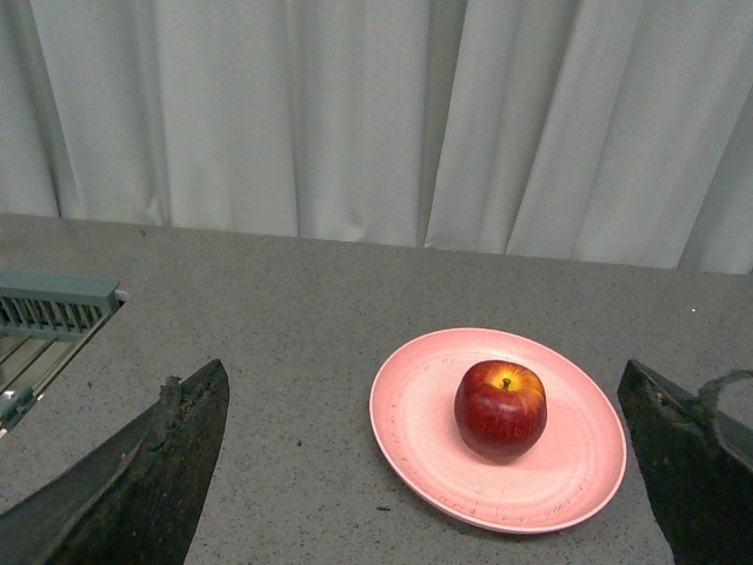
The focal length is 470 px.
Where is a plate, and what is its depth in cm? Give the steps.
Position in the image: (412, 424)
Opposite edges: (375, 381), (621, 480)
Size in the image = √((621 - 375)² + (480 - 381)²) = 265 px
Real size ≈ 22.3 cm
Depth = focal length · real size / size in the image = 470 · 22.3 / 265 = 39.6 cm
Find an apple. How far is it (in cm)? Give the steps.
Position in the image: (501, 407)
Opposite edges: (455, 397), (546, 416)
Size in the image = √((546 - 455)² + (416 - 397)²) = 93 px
Real size ≈ 7.4 cm
Depth = focal length · real size / size in the image = 470 · 7.4 / 93 = 37.4 cm
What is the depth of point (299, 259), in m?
0.696
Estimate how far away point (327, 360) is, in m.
0.513
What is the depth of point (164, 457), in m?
0.073
